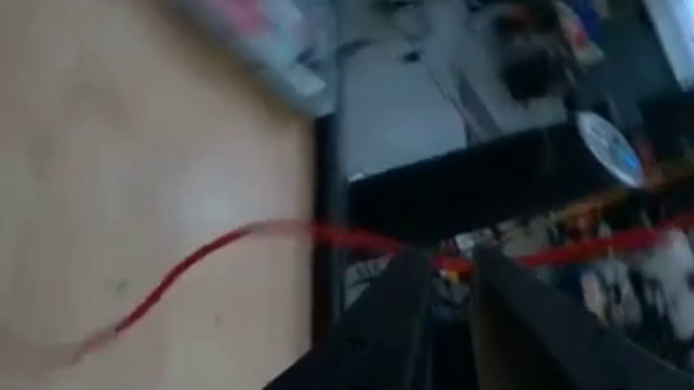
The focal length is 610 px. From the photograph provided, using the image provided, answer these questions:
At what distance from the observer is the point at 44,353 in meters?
0.256

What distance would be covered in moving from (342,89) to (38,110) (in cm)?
29.2

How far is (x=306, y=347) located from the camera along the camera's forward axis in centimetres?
41.8

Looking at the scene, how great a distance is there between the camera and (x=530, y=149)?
2.974ft

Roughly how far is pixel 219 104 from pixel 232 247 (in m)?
0.095

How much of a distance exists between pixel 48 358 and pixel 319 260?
21.9 cm

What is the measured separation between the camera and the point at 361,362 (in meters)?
0.065

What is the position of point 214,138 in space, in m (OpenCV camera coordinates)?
(-0.082, -0.036, 0.389)

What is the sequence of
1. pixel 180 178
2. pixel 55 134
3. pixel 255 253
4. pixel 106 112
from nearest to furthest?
pixel 55 134 < pixel 106 112 < pixel 180 178 < pixel 255 253

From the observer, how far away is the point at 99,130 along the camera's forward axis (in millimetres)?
309

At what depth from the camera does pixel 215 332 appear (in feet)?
1.136

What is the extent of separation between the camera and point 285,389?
60 mm

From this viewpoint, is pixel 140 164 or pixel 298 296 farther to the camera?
pixel 298 296

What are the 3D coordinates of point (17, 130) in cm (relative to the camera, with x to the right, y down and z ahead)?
(-14.0, -2.8, 27.0)

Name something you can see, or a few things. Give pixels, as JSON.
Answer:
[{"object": "thin red wire", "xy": [347, 242]}]

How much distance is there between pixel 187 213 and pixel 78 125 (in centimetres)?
7.8

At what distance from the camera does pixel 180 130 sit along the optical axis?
36.2 cm

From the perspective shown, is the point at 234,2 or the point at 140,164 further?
the point at 234,2
